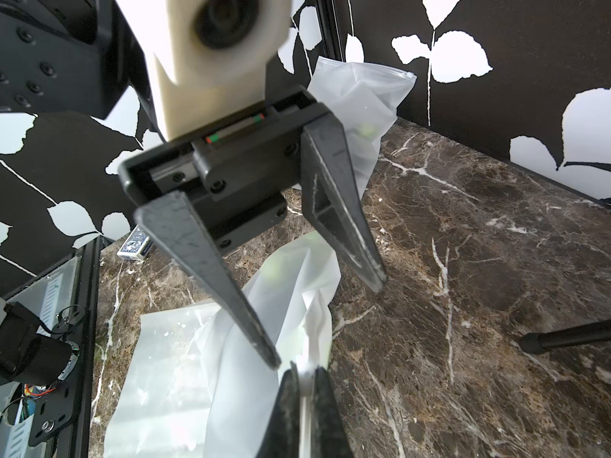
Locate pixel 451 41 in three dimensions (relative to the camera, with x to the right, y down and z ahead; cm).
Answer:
(22.2, -26.6, 40.2)

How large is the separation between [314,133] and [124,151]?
23.84 inches

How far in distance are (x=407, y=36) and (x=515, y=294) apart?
424 millimetres

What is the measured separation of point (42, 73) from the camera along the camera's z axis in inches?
4.57

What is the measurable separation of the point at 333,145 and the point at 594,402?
1.033 feet

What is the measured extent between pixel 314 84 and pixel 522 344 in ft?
1.895

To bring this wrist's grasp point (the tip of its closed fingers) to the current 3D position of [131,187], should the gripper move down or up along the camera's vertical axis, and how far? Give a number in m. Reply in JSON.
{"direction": "up", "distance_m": 0.069}

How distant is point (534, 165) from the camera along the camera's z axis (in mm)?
391

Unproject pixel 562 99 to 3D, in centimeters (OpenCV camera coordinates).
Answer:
(31.4, -14.8, 32.5)

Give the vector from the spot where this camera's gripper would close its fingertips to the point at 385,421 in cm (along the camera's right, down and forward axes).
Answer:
(8.3, 12.9, 16.4)

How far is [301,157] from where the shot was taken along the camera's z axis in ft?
0.444

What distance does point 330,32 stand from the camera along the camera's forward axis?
620mm

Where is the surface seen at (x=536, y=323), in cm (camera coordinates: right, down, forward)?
(24.0, 9.2, 27.1)

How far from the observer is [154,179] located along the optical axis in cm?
11.5

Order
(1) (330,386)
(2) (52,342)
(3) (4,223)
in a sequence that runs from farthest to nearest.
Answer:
(3) (4,223), (2) (52,342), (1) (330,386)

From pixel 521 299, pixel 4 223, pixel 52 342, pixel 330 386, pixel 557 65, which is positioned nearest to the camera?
pixel 330 386

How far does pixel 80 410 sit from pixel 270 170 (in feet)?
1.562

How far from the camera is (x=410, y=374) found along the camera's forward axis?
0.906 ft

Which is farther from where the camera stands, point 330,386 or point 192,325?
point 192,325

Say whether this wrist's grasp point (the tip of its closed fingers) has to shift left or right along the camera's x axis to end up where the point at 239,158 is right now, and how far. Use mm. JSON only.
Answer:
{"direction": "left", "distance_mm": 29}

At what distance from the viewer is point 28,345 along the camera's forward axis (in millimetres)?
347

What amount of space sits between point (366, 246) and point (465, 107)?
0.444 meters

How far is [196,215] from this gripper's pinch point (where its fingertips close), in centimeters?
7.5

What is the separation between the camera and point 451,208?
38.0 centimetres

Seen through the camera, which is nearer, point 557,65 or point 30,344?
point 557,65

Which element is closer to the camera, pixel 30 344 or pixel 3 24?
pixel 3 24

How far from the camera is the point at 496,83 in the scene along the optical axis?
0.379 m
